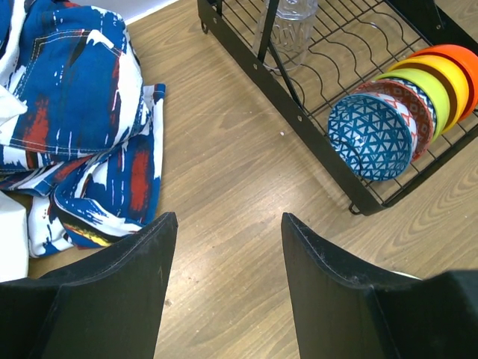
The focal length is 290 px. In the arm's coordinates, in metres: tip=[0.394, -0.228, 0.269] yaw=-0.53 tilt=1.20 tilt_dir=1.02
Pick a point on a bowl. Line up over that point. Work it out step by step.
Bowl: pixel (369, 132)
Where the gripper would land: (225, 257)
Gap right in the image ≈ 0.184 m
Gap up in the image ≈ 0.151 m
Image right, in the arm's axes = (cos(yaw), sin(yaw)) = (cos(-0.53), sin(-0.53)) = (0.863, -0.506)
Image up, in the arm's axes = (-sin(yaw), cos(yaw)) = (0.506, 0.863)
Move = gap right · image right + gap up · image up = 0.184 · (0.863, -0.506) + 0.151 · (0.506, 0.863) = (0.235, 0.037) m
Goal = tip + move = (0.394, -0.228) + (0.235, 0.037) = (0.629, -0.191) m
Distance to move = √(0.235² + 0.037²) = 0.238 m
Lined up before moving (within 0.02 m)? 0.238 ≥ 0.02, so no
